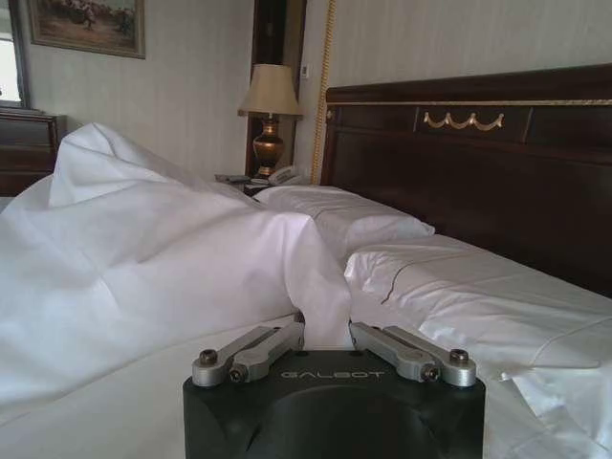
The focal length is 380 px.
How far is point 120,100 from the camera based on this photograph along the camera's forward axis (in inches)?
125.52

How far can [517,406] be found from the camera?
2.000 feet

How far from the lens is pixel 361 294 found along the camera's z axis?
99.8cm

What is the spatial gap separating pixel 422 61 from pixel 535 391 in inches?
51.92

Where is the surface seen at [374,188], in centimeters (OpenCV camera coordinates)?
(34.2, -20.6, 177.3)

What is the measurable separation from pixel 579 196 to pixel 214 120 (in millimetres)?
3159

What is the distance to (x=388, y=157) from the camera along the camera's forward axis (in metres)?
1.660

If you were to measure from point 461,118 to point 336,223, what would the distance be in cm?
56.3

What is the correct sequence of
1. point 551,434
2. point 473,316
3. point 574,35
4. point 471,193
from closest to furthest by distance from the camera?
point 551,434, point 473,316, point 574,35, point 471,193

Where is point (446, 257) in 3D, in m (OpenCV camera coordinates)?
(0.390, 0.069, 1.012)

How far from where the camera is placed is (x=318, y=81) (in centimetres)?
230.0

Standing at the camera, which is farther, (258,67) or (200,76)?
(200,76)

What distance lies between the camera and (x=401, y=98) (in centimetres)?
154.3

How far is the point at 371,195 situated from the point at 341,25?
1.006 m

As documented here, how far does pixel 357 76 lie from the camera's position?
1933mm

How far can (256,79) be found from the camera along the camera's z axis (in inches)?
92.78

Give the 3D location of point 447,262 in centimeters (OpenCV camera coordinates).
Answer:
(37.9, 7.9, 97.8)

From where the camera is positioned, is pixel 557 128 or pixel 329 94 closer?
pixel 557 128

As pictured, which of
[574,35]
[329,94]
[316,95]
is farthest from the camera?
[316,95]

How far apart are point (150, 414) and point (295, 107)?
2.188m

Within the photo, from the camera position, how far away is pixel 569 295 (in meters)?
0.829

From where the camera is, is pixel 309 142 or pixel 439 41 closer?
pixel 439 41

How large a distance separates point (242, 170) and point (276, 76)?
1.581 m
